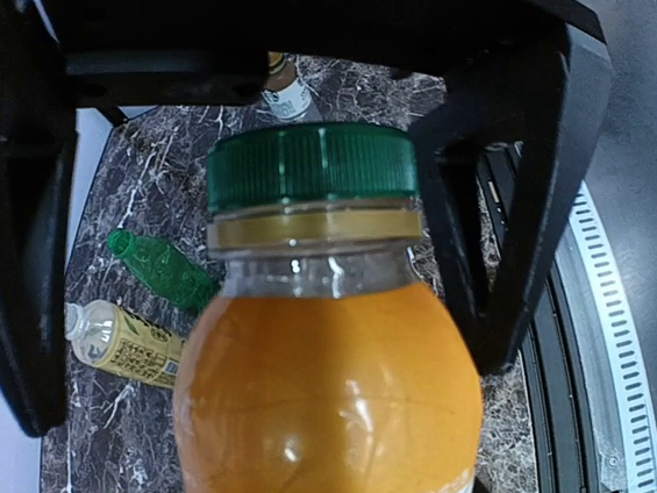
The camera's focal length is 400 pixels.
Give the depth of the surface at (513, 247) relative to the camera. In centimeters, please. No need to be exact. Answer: Close to 8 cm.
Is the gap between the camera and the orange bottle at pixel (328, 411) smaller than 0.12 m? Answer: yes
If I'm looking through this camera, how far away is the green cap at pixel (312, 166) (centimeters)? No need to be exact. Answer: Looks like 6 cm.
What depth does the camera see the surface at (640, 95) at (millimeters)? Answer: It's roughly 420 mm from the lens.
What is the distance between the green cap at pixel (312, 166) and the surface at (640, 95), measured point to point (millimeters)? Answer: roughly 612 mm
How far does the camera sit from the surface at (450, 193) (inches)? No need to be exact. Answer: Estimated at 4 in.
